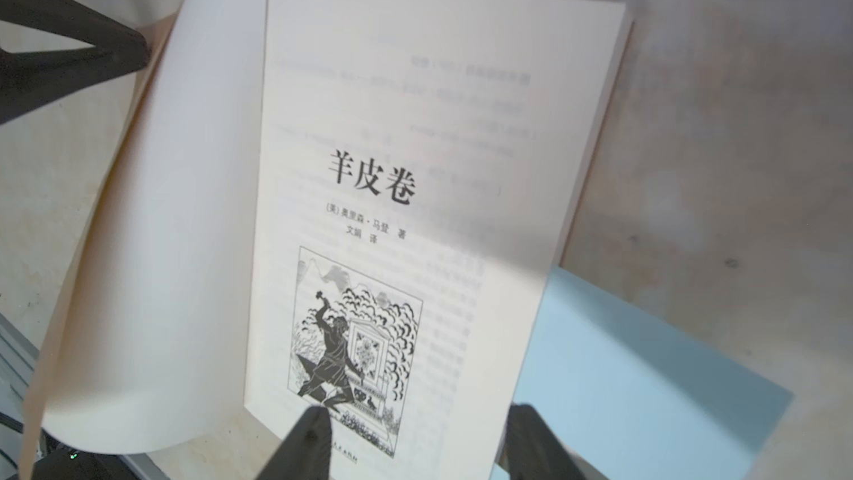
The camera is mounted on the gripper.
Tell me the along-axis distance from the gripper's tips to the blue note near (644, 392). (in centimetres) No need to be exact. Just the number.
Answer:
2
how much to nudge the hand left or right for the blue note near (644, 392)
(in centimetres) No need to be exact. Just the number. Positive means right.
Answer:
7
